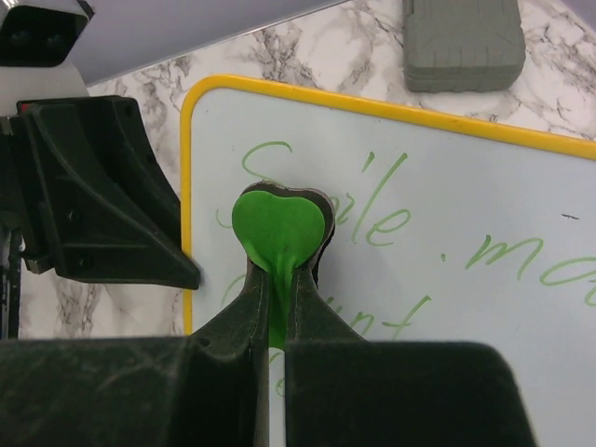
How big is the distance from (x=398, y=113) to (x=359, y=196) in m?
0.038

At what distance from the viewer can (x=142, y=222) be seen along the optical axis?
0.197m

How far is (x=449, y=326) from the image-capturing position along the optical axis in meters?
0.166

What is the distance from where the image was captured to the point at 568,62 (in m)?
0.412

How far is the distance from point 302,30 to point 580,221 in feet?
1.484

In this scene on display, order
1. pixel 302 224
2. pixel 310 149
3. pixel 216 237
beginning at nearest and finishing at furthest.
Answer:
pixel 302 224 → pixel 310 149 → pixel 216 237

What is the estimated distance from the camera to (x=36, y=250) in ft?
0.682

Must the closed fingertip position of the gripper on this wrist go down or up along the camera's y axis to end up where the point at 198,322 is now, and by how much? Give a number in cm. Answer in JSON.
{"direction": "down", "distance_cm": 4.2}

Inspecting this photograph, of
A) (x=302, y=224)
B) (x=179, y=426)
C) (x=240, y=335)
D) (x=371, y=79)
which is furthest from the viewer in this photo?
(x=371, y=79)

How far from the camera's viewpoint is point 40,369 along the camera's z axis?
32 mm

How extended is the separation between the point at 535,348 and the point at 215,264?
161 millimetres

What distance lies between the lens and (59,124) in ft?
0.604

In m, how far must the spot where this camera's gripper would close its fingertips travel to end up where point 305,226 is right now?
0.030

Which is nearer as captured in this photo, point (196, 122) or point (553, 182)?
point (553, 182)

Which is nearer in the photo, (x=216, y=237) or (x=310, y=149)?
(x=310, y=149)

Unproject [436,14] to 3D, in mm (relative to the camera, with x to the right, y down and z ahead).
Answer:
(151, -235, 402)

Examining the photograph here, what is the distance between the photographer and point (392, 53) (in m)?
0.452

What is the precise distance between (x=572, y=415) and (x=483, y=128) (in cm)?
13.1

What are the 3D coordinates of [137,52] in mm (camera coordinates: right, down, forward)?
(-236, -249, 522)

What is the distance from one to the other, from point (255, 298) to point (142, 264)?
12.5cm

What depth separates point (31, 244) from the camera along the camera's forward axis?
0.208 m

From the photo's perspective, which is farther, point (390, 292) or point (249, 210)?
point (390, 292)

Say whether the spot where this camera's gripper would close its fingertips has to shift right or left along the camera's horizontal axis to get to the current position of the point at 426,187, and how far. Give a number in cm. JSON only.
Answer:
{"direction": "right", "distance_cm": 5.9}

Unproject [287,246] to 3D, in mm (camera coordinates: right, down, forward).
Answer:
(-5, 7, 130)

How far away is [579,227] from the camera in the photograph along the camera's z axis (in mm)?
135

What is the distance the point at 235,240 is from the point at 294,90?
0.084m

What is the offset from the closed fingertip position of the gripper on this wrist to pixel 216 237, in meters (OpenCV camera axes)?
(-0.040, -0.013, 0.051)
